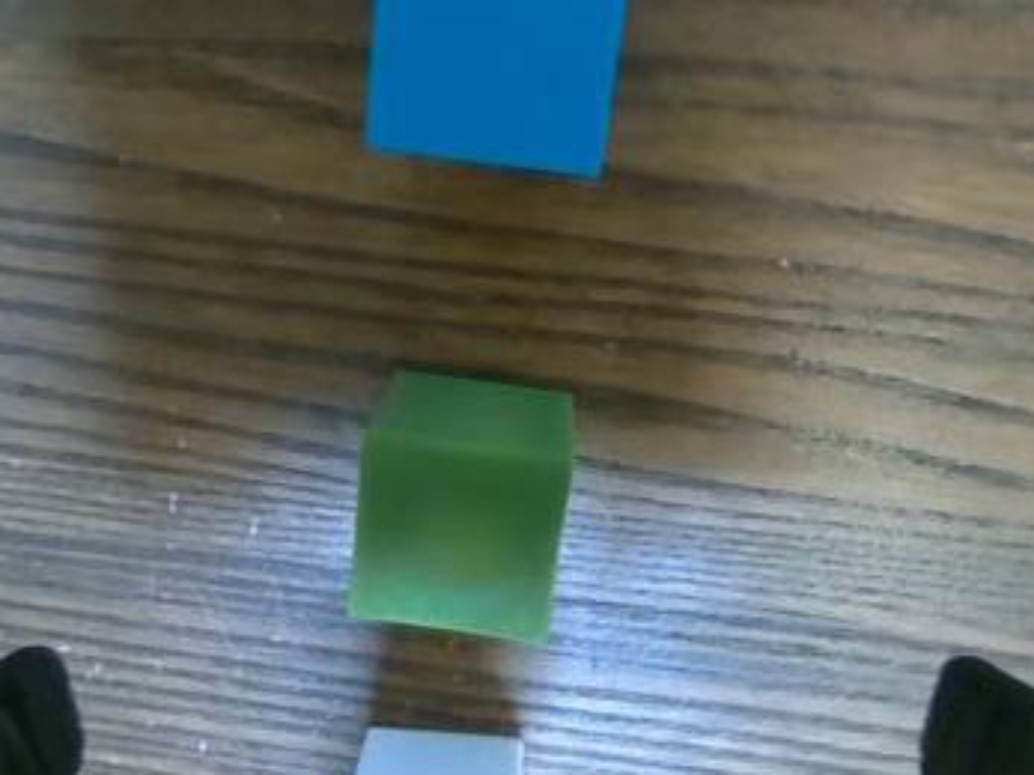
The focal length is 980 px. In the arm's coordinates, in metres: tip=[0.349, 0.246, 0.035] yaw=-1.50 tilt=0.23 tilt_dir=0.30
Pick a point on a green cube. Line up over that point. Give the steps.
Green cube: at (463, 505)
Spot straight below the gripper: (511, 593)
Error right in the picture ≈ -0.006 m
Error up in the picture ≈ 0.012 m
Picture right, in the arm's axes = (cos(yaw), sin(yaw)) = (cos(-1.50), sin(-1.50)) = (0.071, -0.997)
Picture up, in the arm's axes = (-sin(yaw), cos(yaw)) = (0.997, 0.071)
Move = error right × picture right + error up × picture up = -0.006 × (0.071, -0.997) + 0.012 × (0.997, 0.071) = (0.012, 0.007) m
New position = tip + move = (0.349, 0.246) + (0.012, 0.007) = (0.361, 0.253) m
Distance to move = √(0.012² + 0.007²) = 0.014 m
Lined up to begin with (within 0.02 m)? 0.014 < 0.02, so yes
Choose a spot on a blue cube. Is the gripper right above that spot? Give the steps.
Blue cube: at (502, 31)
Spot straight below the gripper: (511, 593)
Error right in the picture ≈ -0.002 m
Error up in the picture ≈ 0.066 m
Picture right, in the arm's axes = (cos(yaw), sin(yaw)) = (cos(-1.50), sin(-1.50)) = (0.071, -0.997)
Picture up, in the arm's axes = (-sin(yaw), cos(yaw)) = (0.997, 0.071)
Move = error right × picture right + error up × picture up = -0.002 × (0.071, -0.997) + 0.066 × (0.997, 0.071) = (0.066, 0.007) m
New position = tip + move = (0.349, 0.246) + (0.066, 0.007) = (0.415, 0.253) m
Distance to move = √(0.066² + 0.007²) = 0.066 m
Lined up (within 0.02 m)? 0.066 ≥ 0.02, so no
